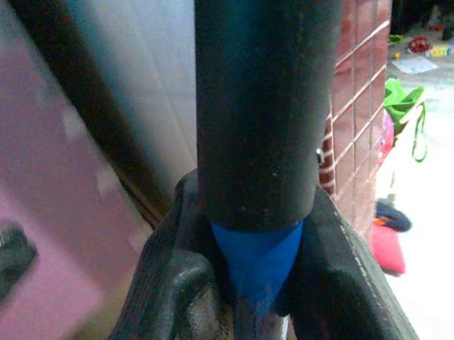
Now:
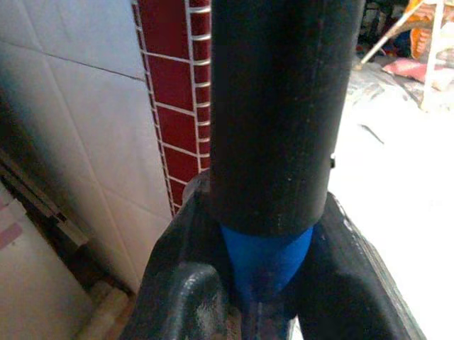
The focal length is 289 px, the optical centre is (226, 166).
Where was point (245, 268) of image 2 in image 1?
on the gripper
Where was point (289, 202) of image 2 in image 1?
on the gripper
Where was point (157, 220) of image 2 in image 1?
hidden
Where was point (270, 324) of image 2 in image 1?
on the gripper
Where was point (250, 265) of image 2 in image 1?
on the gripper
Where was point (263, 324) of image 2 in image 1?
on the gripper
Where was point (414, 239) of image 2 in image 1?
out of view
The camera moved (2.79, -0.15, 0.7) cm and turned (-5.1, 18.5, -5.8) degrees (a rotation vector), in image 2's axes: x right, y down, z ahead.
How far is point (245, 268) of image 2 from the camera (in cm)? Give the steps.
Match in image 1: it moves with the camera, so can't triangulate
Estimated depth ≈ 6.1 cm
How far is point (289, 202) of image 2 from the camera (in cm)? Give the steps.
Match in image 1: it moves with the camera, so can't triangulate
Estimated depth ≈ 5.5 cm
